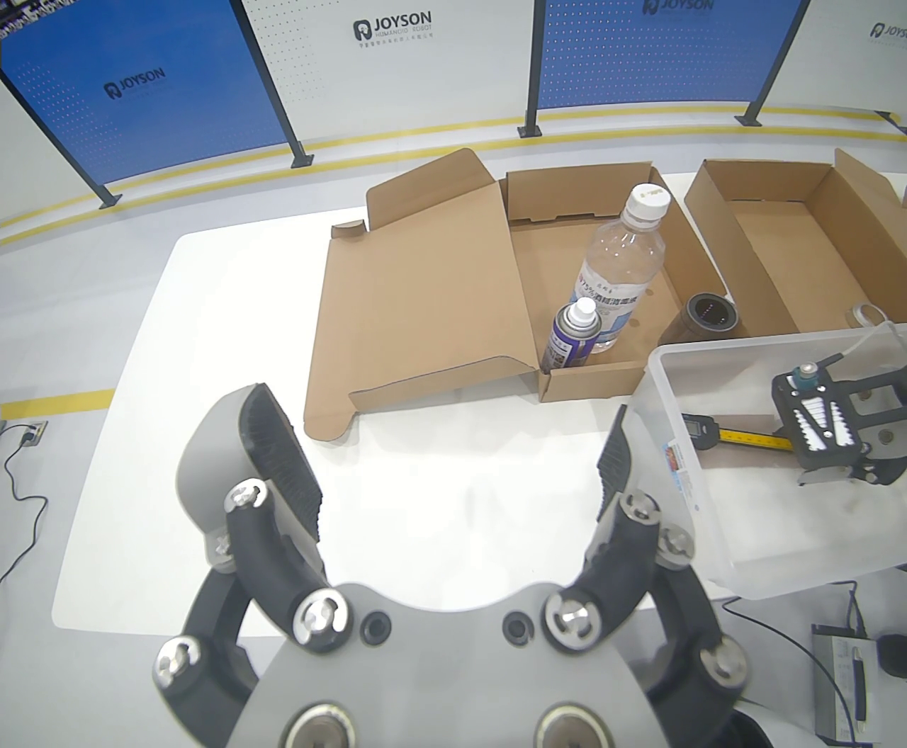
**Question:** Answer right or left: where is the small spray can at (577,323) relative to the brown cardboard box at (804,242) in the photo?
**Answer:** left

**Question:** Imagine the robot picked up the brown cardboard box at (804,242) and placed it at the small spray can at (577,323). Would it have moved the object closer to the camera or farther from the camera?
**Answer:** closer

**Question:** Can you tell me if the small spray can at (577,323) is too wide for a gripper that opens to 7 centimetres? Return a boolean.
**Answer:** false

